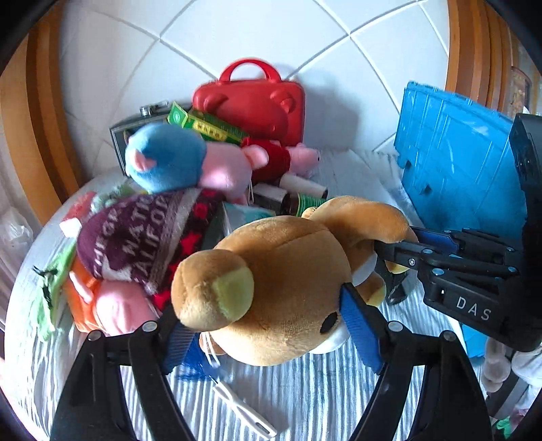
The z-distance from the camera to the brown teddy bear near 281,288 is 9.7 centimetres.
From where the picture was taken, the striped cloth near 305,400 is about 17.6 centimetres away.
Between pixel 335,250 and pixel 237,52, the one closer to the camera is pixel 335,250.
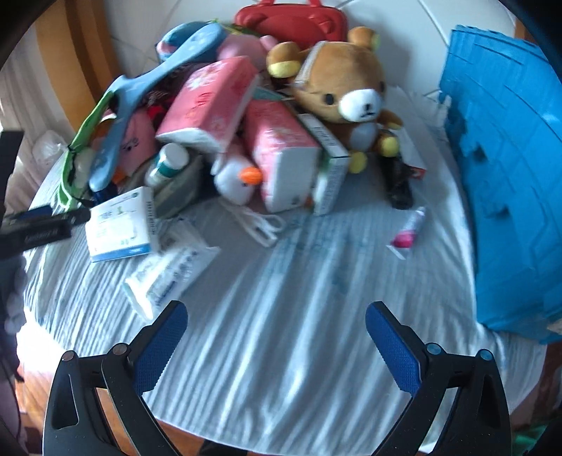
The z-distance from the camera to the flat white packet near 169,277 is 20.7 centimetres.
From where the picture was taken, pixel 247,183 is about 21.6 centimetres away.
Between the brown bear plush near 348,90 and pixel 447,193, the one closer to the camera is the brown bear plush near 348,90.
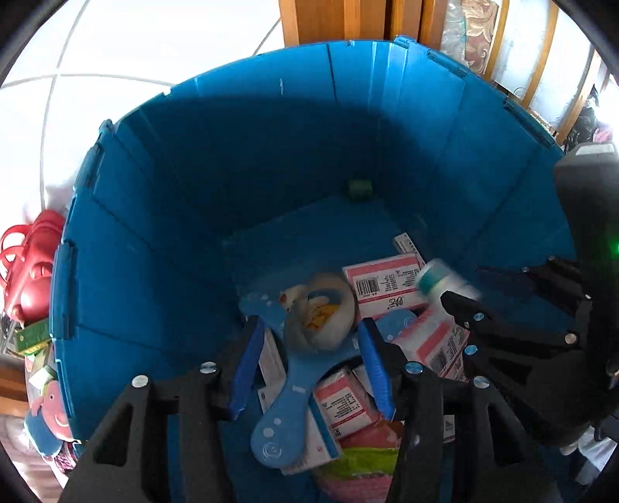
The z-distance from the camera to pixel 315,195 is 43.1 centimetres.
From where the picture was taken, the blue paddle-shaped fan near 286,406 is about 22.2 centimetres away.
Between pixel 276,100 and pixel 286,223, the one closer to the camera is pixel 276,100.
